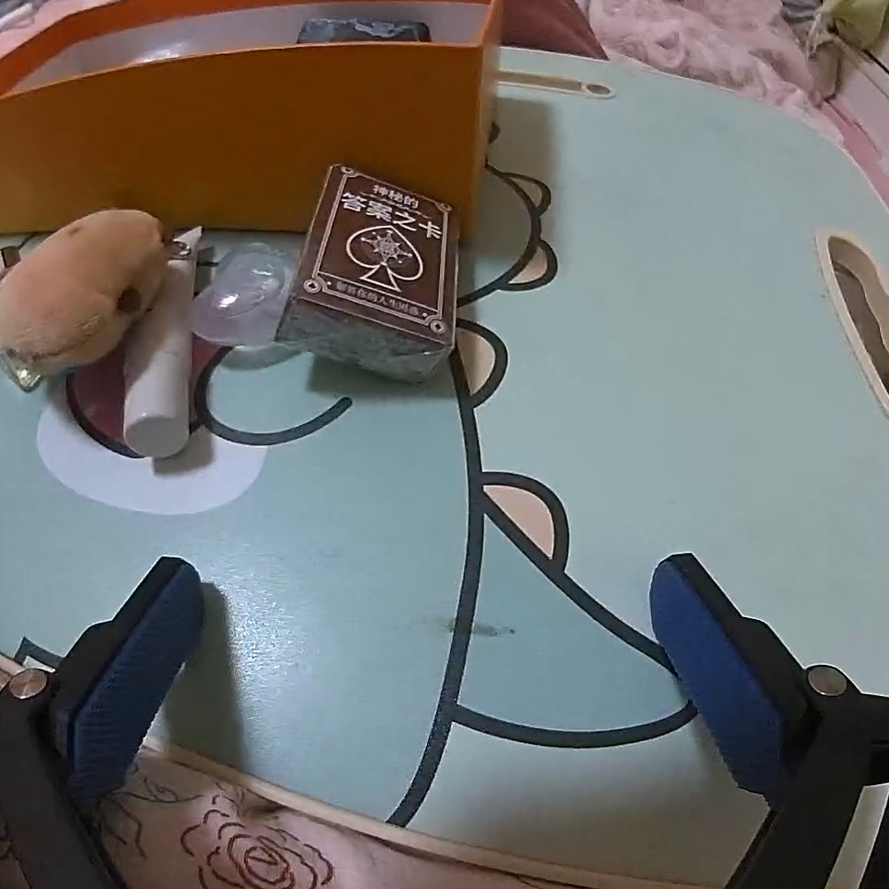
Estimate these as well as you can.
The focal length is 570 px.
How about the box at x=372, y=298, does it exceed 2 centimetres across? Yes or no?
Yes.
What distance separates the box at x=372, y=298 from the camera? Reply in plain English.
From the viewpoint of this photo, the box at x=372, y=298 is 13.0 centimetres away.
